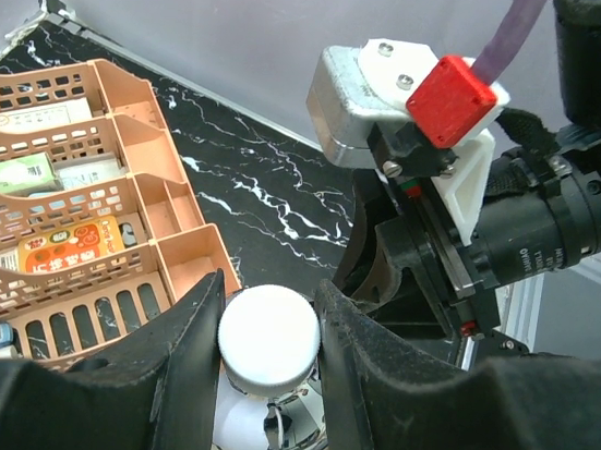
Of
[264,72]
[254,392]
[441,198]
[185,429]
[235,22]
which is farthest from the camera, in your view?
[264,72]

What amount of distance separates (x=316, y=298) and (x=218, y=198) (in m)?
0.43

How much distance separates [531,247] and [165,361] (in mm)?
164

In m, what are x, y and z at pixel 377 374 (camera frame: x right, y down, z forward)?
(0.012, 0.023, 0.066)

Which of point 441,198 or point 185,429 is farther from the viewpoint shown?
point 441,198

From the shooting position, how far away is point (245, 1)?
51.3 cm

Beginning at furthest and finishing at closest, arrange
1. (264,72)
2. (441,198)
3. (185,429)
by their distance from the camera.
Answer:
(264,72) → (441,198) → (185,429)

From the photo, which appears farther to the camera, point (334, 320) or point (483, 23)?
point (483, 23)

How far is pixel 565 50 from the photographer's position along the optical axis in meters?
0.15

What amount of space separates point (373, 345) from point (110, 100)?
56.2 cm

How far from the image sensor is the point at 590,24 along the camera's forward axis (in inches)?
5.49

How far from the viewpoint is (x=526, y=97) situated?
0.49m

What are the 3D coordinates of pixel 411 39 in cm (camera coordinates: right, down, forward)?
(12.2, -20.4, 48.0)

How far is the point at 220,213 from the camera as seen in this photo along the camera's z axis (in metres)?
0.54

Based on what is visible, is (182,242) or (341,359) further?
(182,242)

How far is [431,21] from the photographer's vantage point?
1.501ft

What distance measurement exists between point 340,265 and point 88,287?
0.32m

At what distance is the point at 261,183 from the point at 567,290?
1.518 feet

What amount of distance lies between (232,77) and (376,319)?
49.0 cm

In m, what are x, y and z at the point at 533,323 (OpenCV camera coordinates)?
(0.315, 0.133, 0.590)

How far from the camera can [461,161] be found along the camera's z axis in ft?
0.47

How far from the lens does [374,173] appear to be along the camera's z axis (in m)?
0.20

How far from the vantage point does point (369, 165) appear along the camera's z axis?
149 millimetres
